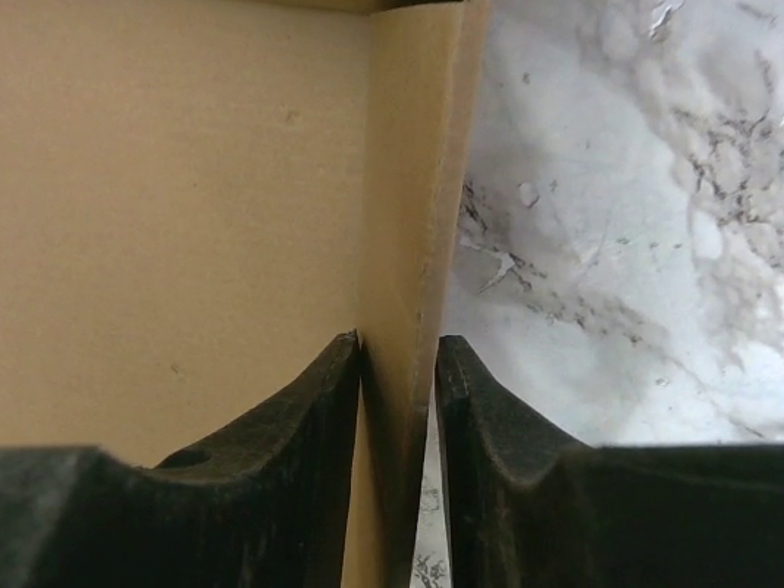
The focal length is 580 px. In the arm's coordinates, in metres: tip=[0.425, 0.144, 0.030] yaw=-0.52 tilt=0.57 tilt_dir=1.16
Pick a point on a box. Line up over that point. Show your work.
Box: at (210, 115)
Where the gripper would land: (397, 344)
Gap right in the picture ≈ -0.048 m
Gap up in the picture ≈ 0.057 m
Picture right, in the arm's axes = (cos(yaw), sin(yaw)) = (cos(-0.52), sin(-0.52)) = (0.868, -0.497)
Picture up, in the arm's axes = (-sin(yaw), cos(yaw)) = (0.497, 0.868)
Move = gap right · picture right + gap up · picture up = -0.048 · (0.868, -0.497) + 0.057 · (0.497, 0.868) = (-0.013, 0.073) m
Target = tip + move = (0.425, 0.144) + (-0.013, 0.073) = (0.412, 0.217) m
Length of the move = √((-0.013)² + 0.073²) = 0.074 m
Lined up before the move (within 0.02 m)? 0.074 ≥ 0.02, so no
